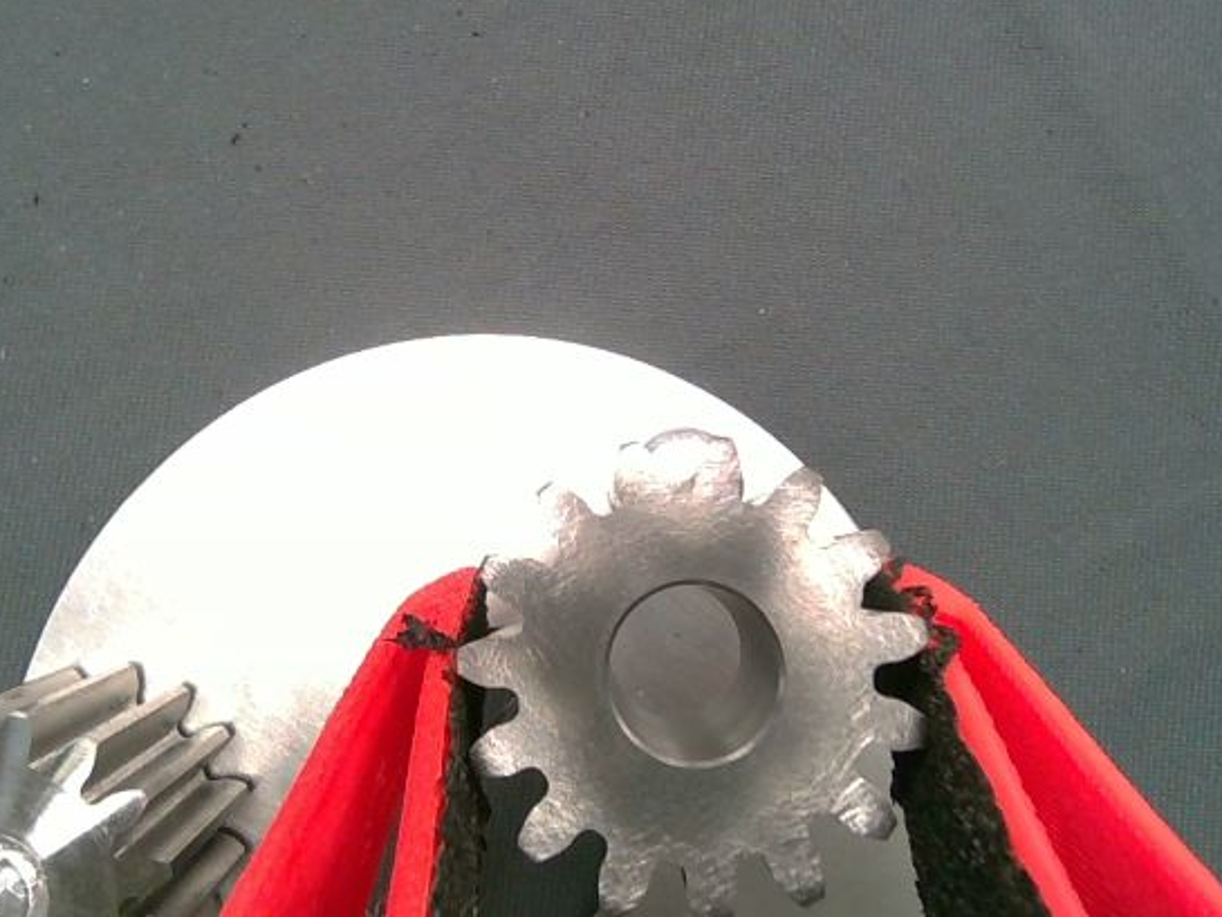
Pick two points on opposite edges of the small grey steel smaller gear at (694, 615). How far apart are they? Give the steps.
Real size: about 3.6 cm
Edges: (683, 872), (703, 433)
Size in the image = sqrt((703 - 683)^2 + (872 - 433)^2) = 439 px
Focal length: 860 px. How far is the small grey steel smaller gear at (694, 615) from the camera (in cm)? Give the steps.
Distance = focal length * real size / size in the image = 860 * 3.6 / 439 = 7.1 cm
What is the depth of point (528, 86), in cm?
14.0
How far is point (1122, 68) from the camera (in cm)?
14.6
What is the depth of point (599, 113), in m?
0.140
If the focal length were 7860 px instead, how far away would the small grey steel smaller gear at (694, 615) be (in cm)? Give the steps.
Distance = focal length * real size / size in the image = 7860 * 3.6 / 439 = 64.5 cm
